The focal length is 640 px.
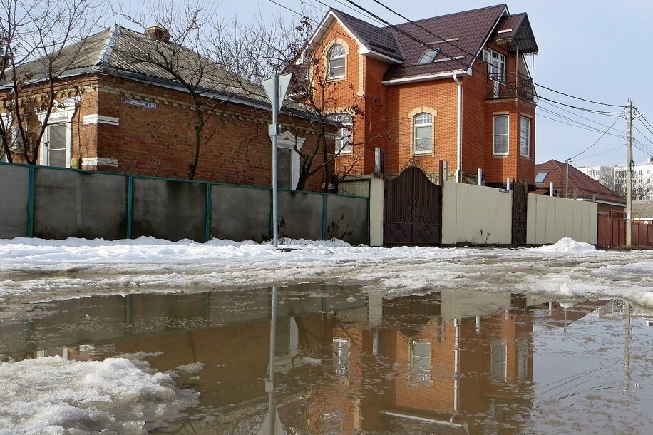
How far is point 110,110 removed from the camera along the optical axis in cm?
1787

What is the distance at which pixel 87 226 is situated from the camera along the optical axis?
1463cm

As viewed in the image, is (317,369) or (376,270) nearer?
(317,369)

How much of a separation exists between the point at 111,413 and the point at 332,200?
55.5 ft

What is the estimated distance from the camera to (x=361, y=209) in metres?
20.4

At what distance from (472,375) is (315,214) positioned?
15595mm

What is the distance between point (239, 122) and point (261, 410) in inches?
746

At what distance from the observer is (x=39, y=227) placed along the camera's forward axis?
14023 millimetres

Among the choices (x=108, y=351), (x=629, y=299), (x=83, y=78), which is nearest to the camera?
(x=108, y=351)

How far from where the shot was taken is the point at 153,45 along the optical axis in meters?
20.3

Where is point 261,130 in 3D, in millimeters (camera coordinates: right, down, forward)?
(-2173, -2922, 21840)

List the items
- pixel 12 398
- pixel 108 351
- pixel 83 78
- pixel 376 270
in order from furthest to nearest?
pixel 83 78 > pixel 376 270 > pixel 108 351 > pixel 12 398

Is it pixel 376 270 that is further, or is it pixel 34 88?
pixel 34 88

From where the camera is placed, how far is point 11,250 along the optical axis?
1169 cm

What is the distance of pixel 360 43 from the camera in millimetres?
28916

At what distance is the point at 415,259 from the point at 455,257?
1648mm

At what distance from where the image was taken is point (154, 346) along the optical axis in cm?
433

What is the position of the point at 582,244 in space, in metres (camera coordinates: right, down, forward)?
(10.51, 1.09, 26.00)

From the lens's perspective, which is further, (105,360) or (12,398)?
(105,360)

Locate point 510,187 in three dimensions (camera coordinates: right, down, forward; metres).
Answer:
(8.65, -1.40, 30.01)

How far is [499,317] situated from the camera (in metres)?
5.75

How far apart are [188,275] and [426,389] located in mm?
6485

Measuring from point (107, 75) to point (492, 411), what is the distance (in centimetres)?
1663
